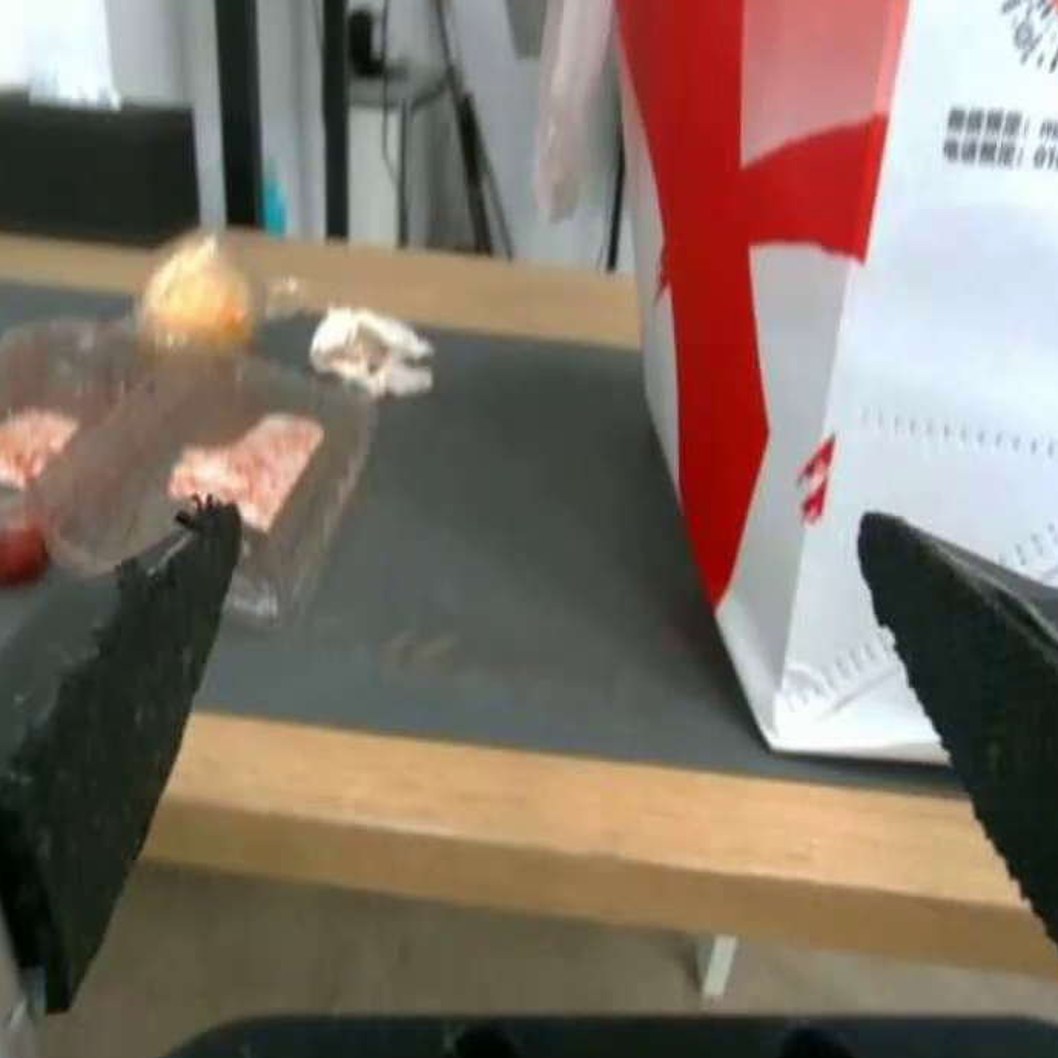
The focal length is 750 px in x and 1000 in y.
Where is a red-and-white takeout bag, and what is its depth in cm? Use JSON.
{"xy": [922, 332], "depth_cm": 22.9}
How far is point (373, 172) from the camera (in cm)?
185.6
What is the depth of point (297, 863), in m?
0.260
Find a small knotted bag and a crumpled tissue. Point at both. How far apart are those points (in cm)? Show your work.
Small knotted bag: pixel (197, 297), depth: about 49.8 cm
Crumpled tissue: pixel (369, 350), depth: about 52.4 cm
Gap across the image: about 11.3 cm
Depth gap = 52.4 - 49.8 = 2.6 cm
Total distance = sqrt(gap across the image^2 + depth gap^2) = sqrt(11.3^2 + 2.6^2) = 11.6 cm
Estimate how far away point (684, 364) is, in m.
0.290
